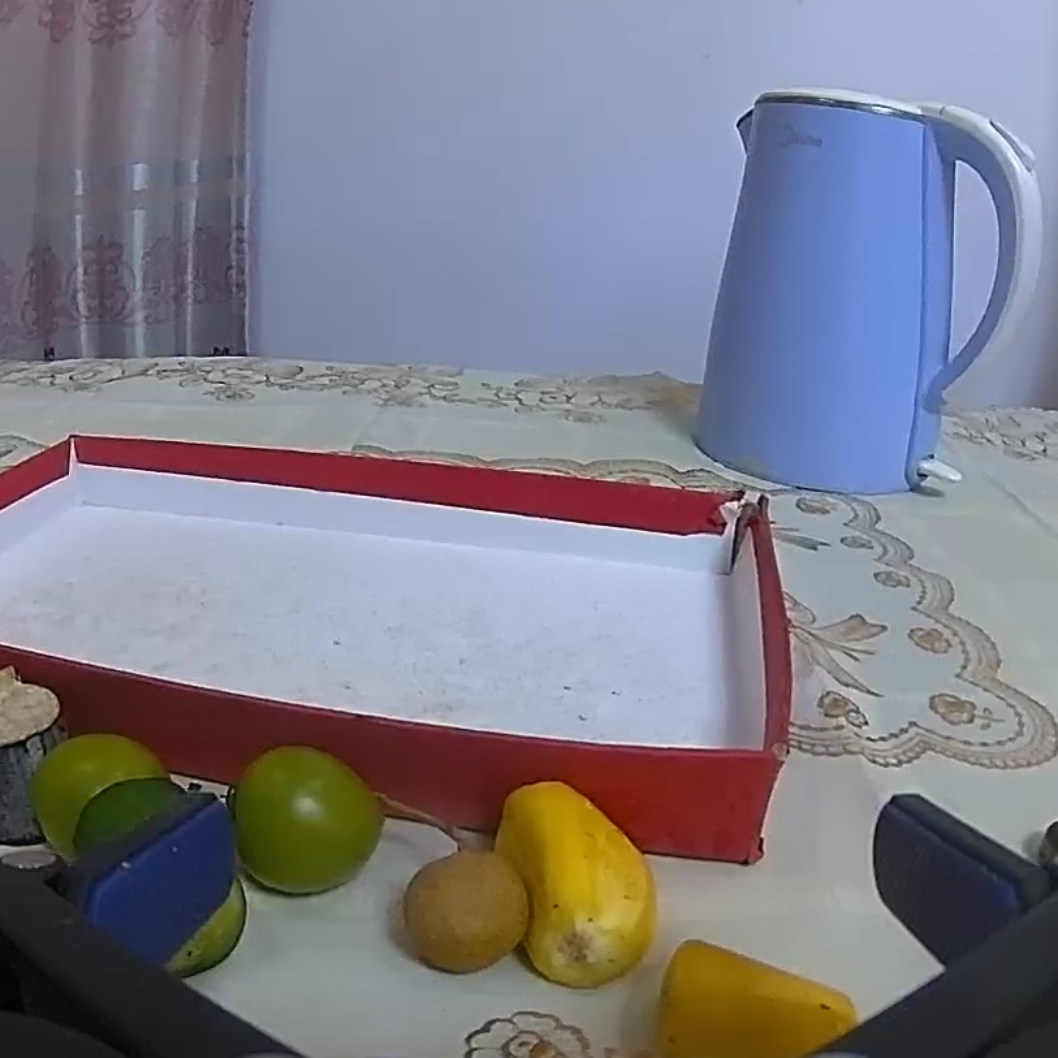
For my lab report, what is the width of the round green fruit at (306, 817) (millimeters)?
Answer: 34 mm
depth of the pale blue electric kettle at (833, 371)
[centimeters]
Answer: 52.1 cm
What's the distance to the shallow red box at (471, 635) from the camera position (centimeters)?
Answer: 34.0 cm
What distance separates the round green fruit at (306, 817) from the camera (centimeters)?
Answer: 20.8 cm
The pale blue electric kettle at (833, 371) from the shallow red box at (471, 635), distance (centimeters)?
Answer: 29.1 cm
